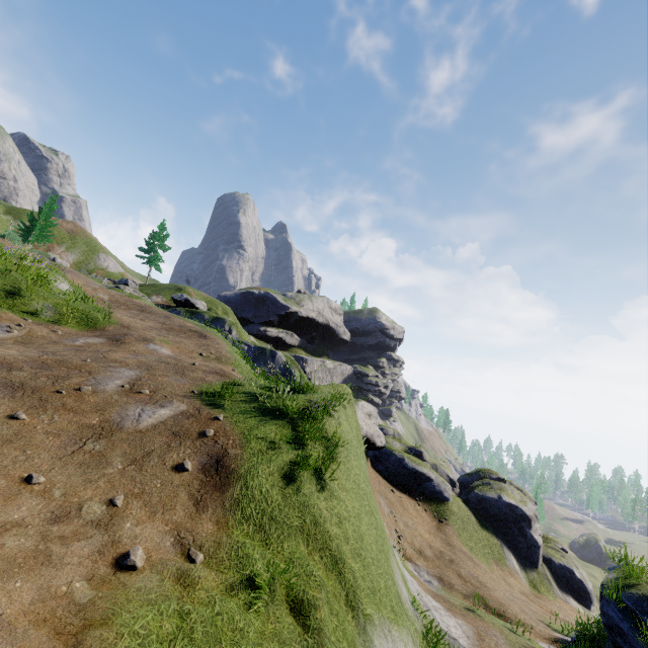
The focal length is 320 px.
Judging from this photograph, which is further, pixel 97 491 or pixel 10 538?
pixel 97 491

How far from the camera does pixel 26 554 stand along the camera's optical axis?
13.3 feet

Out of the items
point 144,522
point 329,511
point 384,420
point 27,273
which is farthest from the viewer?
point 384,420

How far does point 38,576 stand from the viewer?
12.7ft

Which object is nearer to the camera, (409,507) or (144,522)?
(144,522)

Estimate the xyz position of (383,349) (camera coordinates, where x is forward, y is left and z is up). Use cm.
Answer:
(7644, -1397, -609)

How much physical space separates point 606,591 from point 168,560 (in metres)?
13.7

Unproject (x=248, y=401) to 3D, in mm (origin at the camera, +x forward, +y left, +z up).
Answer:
(10281, 2394, -2458)

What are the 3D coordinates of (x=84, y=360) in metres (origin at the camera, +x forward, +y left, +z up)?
(10.34, 7.64, -1.18)

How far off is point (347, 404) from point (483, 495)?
18.2 meters

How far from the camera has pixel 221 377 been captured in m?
12.3

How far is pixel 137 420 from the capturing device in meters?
7.66

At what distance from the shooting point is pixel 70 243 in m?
55.7

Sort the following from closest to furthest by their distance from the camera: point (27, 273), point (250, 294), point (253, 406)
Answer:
point (253, 406), point (27, 273), point (250, 294)

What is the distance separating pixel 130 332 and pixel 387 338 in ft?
208

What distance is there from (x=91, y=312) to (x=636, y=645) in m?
24.4

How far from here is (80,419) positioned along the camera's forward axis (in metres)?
7.04

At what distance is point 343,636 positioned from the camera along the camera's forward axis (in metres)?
5.76

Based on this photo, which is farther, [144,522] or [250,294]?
[250,294]

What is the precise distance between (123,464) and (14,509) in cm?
180

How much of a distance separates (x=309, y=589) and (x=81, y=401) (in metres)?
6.50

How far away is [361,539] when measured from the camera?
8.11 metres

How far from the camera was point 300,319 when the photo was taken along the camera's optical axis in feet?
196
